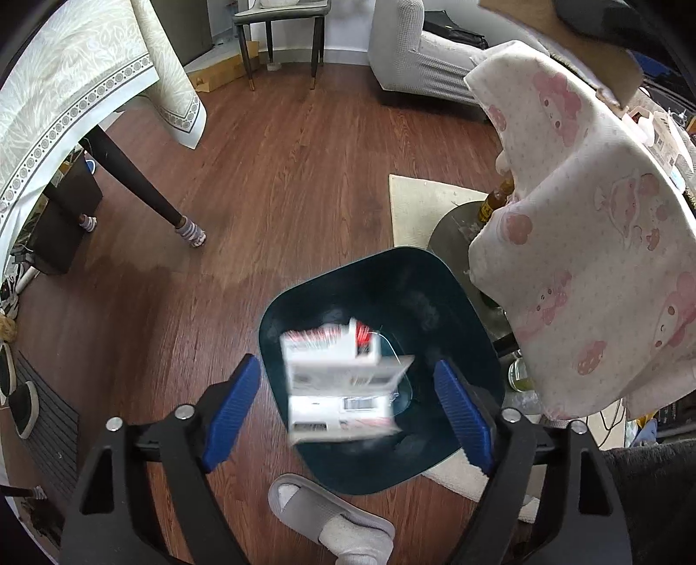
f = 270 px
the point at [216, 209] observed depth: 648 millimeters
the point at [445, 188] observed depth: 735 millimeters
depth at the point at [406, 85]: 800 millimeters
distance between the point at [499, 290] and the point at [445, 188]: 607 millimeters
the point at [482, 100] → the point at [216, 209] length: 670 millimeters
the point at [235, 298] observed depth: 553 millimeters
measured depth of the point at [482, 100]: 190 millimeters
